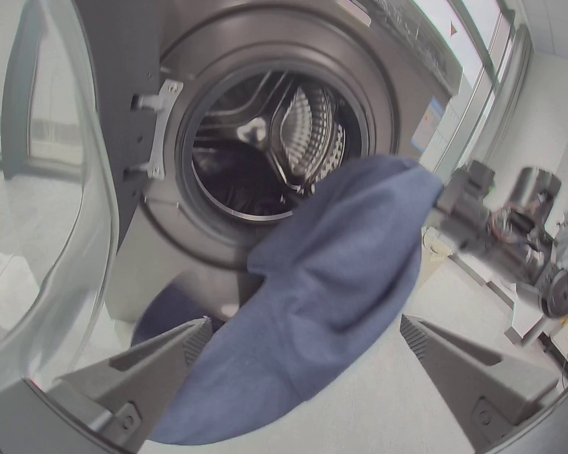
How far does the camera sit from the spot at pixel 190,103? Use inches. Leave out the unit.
8.6
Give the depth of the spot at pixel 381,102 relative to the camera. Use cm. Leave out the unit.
28.7
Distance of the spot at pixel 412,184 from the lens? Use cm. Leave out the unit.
15.4
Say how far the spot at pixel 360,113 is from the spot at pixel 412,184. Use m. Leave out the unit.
0.197
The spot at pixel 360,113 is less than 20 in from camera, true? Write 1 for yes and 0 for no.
1
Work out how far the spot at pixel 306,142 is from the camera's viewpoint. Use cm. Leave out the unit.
60.7
